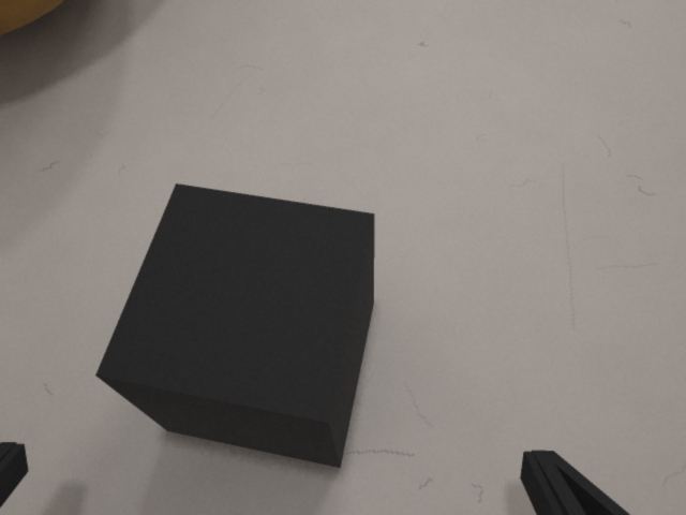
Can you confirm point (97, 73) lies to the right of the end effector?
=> No
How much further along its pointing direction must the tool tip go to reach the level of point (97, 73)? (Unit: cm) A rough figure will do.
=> 12 centimetres
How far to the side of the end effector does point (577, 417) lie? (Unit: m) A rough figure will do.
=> 0.07 metres to the right
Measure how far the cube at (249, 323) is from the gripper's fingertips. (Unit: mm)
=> 27 millimetres
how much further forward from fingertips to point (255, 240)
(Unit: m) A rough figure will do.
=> 0.02 metres
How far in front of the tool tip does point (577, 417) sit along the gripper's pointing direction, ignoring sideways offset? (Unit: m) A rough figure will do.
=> 0.03 metres
